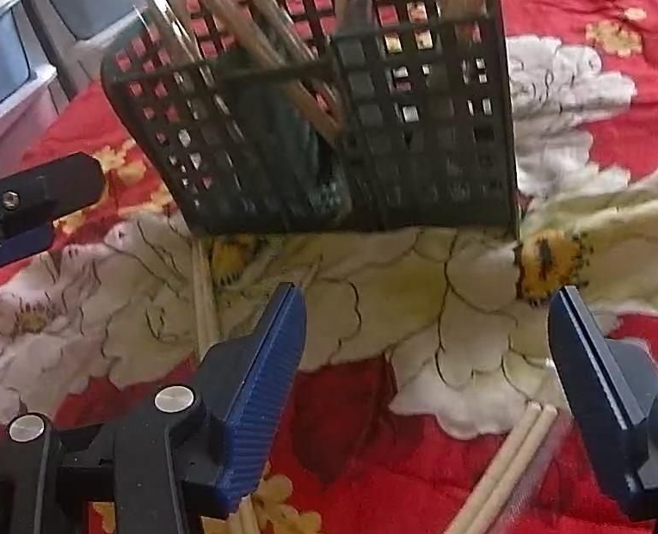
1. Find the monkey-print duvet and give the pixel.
not in this picture
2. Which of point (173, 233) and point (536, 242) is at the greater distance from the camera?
point (173, 233)
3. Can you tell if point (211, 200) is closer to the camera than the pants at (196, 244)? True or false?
not in this picture
